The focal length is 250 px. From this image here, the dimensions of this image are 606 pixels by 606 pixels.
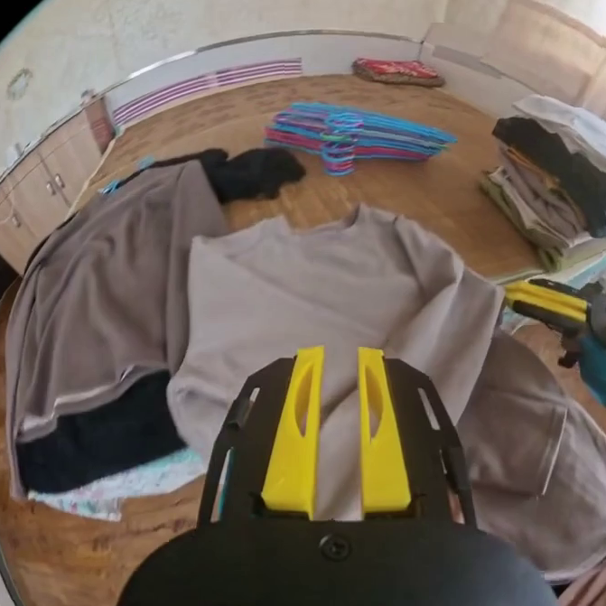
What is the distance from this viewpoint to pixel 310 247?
0.451 metres

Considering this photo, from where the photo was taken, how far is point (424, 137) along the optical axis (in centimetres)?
57.3

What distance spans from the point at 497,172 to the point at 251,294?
0.731 meters

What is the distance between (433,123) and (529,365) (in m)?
1.185

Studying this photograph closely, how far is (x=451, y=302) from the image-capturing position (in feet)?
1.207

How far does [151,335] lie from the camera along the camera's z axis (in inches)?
13.84

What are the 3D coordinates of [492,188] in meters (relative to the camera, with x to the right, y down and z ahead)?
(0.512, -0.352, 0.560)

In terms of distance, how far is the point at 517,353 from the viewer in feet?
0.976

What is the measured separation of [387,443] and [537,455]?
32.3 cm

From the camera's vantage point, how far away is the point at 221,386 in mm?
291

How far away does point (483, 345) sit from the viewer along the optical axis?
32.0 cm

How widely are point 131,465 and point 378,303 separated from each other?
0.468 meters

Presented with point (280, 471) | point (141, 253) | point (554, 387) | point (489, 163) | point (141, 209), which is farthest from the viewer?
point (489, 163)

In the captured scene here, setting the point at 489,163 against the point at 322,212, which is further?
the point at 489,163

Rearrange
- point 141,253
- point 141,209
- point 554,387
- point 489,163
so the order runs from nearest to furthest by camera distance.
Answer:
point 554,387 < point 141,253 < point 141,209 < point 489,163

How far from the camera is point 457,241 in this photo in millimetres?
470

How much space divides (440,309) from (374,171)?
47.0cm

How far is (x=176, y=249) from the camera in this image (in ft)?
1.419

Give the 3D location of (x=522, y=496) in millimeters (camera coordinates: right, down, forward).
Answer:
(269, 235, 175)

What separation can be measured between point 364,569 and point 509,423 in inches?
13.79

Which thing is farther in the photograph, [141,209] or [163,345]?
[141,209]

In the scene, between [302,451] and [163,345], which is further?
[163,345]

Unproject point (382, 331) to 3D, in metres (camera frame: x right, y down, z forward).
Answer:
(0.112, 0.039, 0.345)
